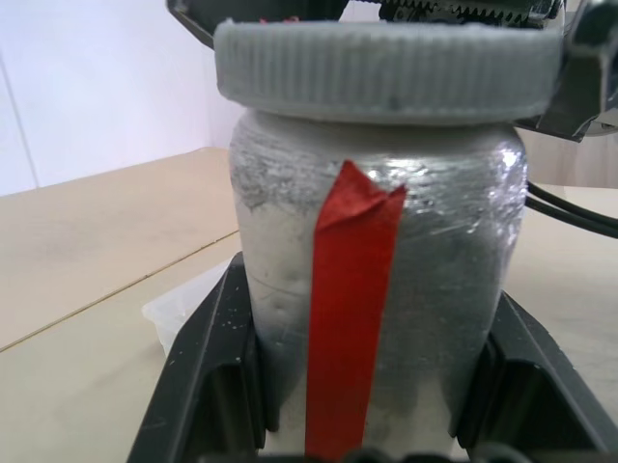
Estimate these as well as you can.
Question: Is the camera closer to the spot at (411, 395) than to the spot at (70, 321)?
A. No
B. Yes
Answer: B. Yes

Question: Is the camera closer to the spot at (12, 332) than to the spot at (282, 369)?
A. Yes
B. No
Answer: B. No

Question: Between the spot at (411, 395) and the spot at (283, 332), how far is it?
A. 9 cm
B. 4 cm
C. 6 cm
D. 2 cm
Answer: D. 2 cm

